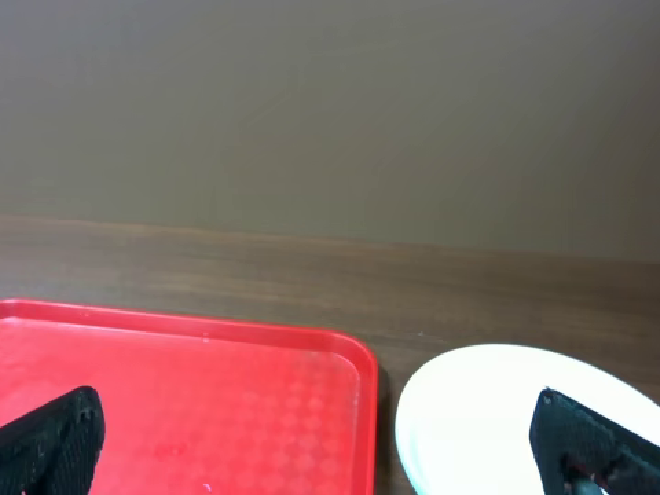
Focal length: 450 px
[request] What distance is the spot at pixel (x=609, y=228) from the camera at in cm? No need to be exact.
[reply] Looks like 58 centimetres.
[request] Is the spot at pixel (x=406, y=175) more distant from the camera than 40 centimetres? True or false?
[reply] true
[request] How far does the spot at pixel (x=72, y=96) lie from the point of view of this shot in cm? No need to be exact.
[reply] Estimated at 62 centimetres.
[request] Need depth of the spot at pixel (x=589, y=288) from the camera. Report lengths in cm. No need to be exact.
[reply] I'd estimate 53 centimetres.
[request] How far away from the viewer does the spot at pixel (x=389, y=69) sit in cm? No need to be exact.
[reply] Close to 54 centimetres.
[request] How far is the spot at pixel (x=444, y=59) from me, looking through this camera in cm? No need to be exact.
[reply] Maybe 53 centimetres.
